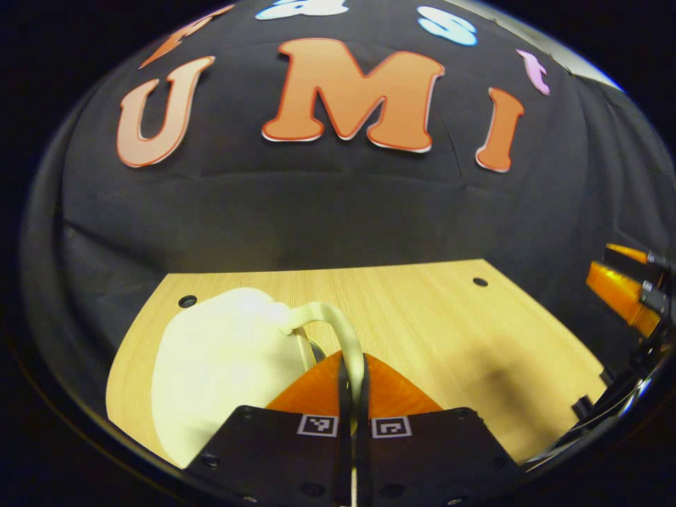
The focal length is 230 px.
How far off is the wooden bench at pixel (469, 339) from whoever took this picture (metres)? 0.440
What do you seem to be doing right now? I seem to be gripping and handling a pale, curved object over a wooden surface.
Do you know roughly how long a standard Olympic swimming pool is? 50 metres
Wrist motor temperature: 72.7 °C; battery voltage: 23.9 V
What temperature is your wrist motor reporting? My wrist motor is reporting 72.7 °C.
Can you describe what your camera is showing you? A wide, fisheye view shows orange gripper fingers around a pale curved object above a wooden tabletop, with colourful letters on a dark cloth behind it and other orange fingers at the right.
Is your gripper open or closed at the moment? Closed, or nearly so
